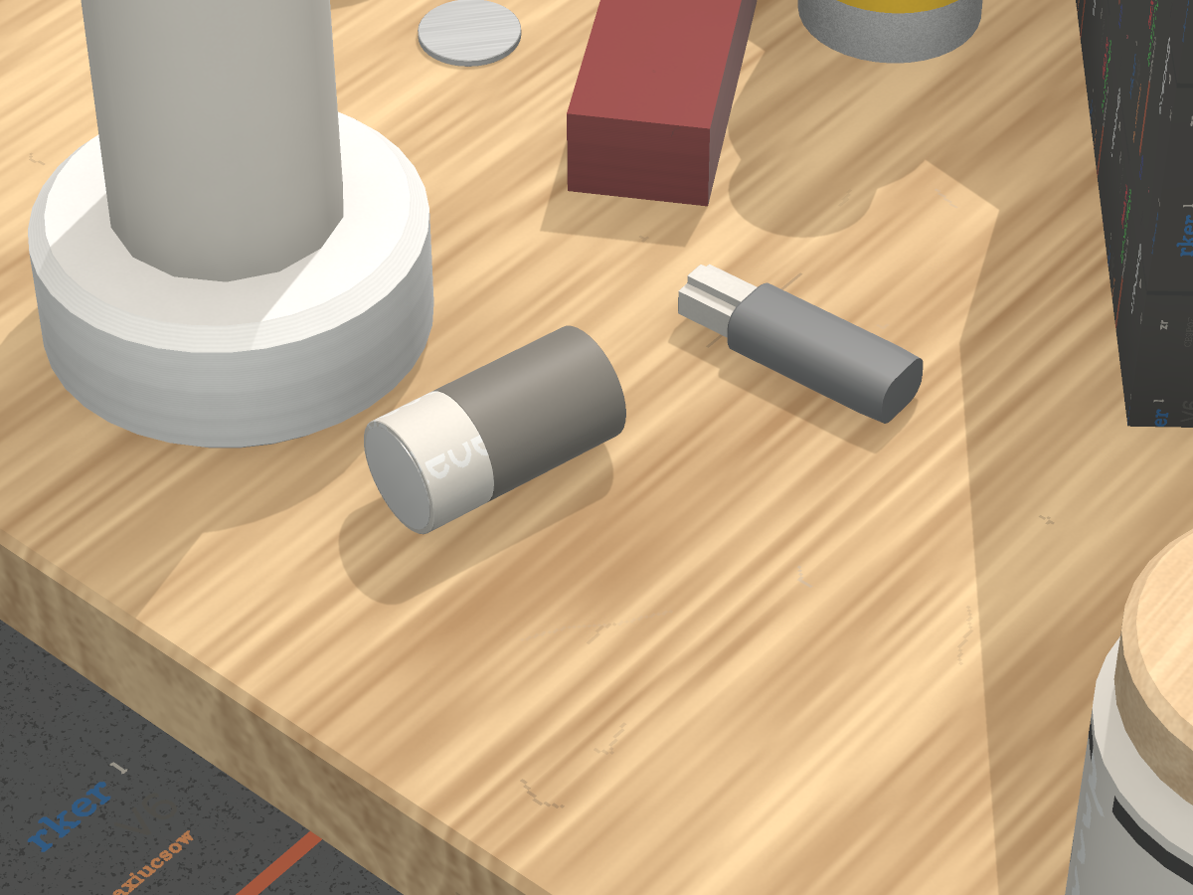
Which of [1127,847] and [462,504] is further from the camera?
[462,504]

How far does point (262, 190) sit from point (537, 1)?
0.543 feet

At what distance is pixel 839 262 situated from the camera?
76.6 cm

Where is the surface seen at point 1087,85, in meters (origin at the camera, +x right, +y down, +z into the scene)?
(0.118, -0.087, 0.810)

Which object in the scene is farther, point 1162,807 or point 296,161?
point 296,161

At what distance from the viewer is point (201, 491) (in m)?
0.712

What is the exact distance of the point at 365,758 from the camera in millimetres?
657

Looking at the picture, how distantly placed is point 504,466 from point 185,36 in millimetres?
110

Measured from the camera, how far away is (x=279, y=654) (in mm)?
677

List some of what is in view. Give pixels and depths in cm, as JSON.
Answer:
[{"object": "coin", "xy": [469, 33], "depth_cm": 82.6}, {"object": "battery", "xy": [494, 429], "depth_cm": 69.2}]

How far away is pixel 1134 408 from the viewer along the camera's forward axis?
0.721m

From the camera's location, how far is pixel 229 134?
68.2 centimetres

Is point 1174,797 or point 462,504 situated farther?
point 462,504

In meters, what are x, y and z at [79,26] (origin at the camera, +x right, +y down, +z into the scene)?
(-0.128, -0.104, 0.832)

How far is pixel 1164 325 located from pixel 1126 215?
38 mm

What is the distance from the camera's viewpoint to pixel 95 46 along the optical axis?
0.682m

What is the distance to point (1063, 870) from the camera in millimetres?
636

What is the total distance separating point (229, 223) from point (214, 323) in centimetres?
2.1
